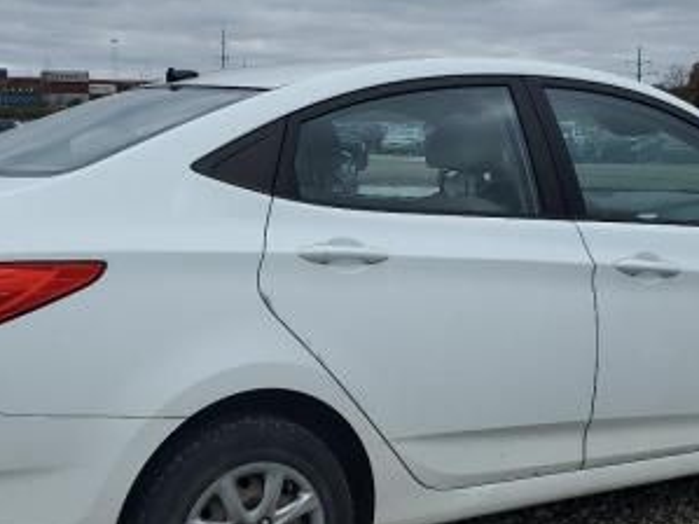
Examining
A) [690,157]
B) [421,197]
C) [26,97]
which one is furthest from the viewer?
[26,97]

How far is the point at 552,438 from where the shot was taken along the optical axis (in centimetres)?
367

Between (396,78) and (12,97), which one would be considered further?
(12,97)

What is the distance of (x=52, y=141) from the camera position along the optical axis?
3676 mm

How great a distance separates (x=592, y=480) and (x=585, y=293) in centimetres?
60

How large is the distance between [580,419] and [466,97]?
1033 millimetres

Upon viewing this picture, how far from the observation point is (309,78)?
3534 millimetres

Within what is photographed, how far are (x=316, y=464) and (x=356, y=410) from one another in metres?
0.18

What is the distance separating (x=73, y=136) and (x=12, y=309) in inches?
37.9

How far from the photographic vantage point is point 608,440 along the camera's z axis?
12.5 feet

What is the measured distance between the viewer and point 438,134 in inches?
143

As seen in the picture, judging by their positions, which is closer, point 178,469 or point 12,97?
point 178,469

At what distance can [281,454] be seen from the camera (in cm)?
310

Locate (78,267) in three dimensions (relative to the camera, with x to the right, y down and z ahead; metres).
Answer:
(-0.64, 0.01, 2.88)

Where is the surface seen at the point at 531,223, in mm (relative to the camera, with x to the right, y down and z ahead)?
(537, -112, 3646)

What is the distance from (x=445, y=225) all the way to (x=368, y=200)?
0.79ft

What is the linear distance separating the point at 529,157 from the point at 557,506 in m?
1.39

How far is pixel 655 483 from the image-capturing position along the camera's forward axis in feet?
14.0

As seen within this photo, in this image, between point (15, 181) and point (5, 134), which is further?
point (5, 134)

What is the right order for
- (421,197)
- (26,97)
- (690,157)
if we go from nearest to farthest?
1. (421,197)
2. (690,157)
3. (26,97)

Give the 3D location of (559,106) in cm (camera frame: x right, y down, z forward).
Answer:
(65, -48, 388)

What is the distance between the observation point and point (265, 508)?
313cm

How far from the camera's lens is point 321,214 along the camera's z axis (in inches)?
129
